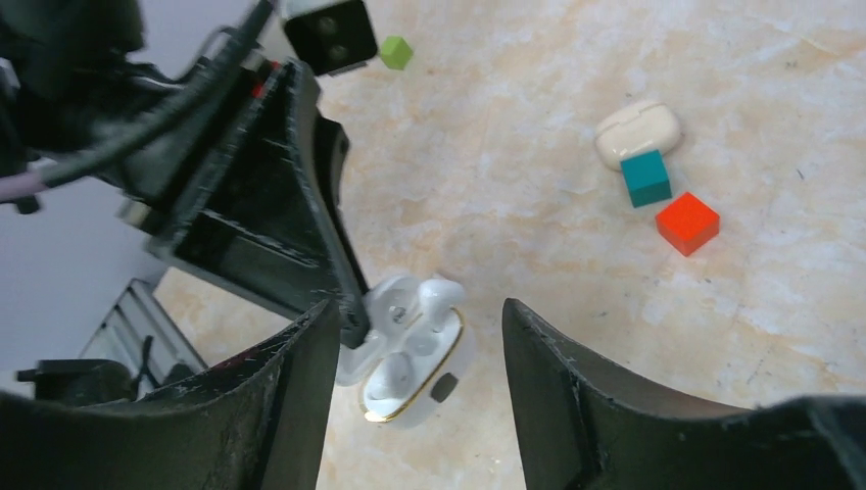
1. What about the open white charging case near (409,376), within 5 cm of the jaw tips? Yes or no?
yes
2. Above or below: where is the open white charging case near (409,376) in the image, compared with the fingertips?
below
